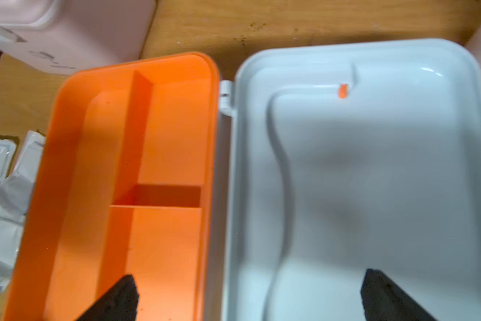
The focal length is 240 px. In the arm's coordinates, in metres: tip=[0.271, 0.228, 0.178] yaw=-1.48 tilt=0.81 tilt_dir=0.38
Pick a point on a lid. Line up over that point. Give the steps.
Lid: at (383, 175)
Going straight down, the gripper lands at: (276, 265)
Offset right in the picture ~ 0.071 m
Offset up in the picture ~ 0.052 m
Picture right, in the arm's axes = (cos(yaw), sin(yaw)) = (cos(-1.48), sin(-1.48)) = (0.091, -0.996)
Picture up, in the arm's axes = (-sin(yaw), cos(yaw)) = (0.996, 0.091)
Move = offset right * picture right + offset up * picture up = 0.071 * (0.091, -0.996) + 0.052 * (0.996, 0.091) = (0.058, -0.066) m
Target = tip + move = (0.271, 0.228) + (0.058, -0.066) = (0.329, 0.162) m
Distance to move = sqrt(0.058**2 + (-0.066)**2) = 0.088 m
Lined up before moving (within 0.02 m)? 0.088 >= 0.02, so no
